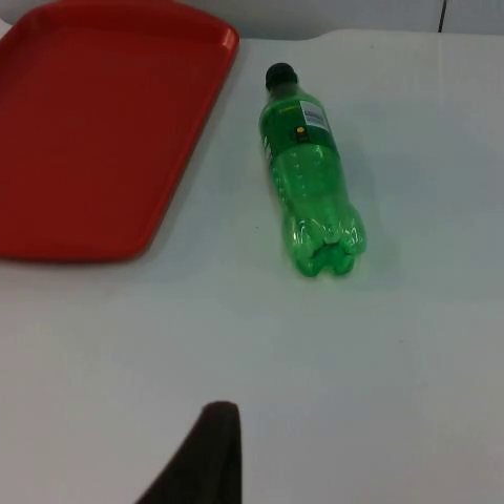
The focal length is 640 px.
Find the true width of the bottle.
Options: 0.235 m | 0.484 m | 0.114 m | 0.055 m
0.055 m
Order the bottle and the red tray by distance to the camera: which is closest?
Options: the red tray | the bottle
the bottle
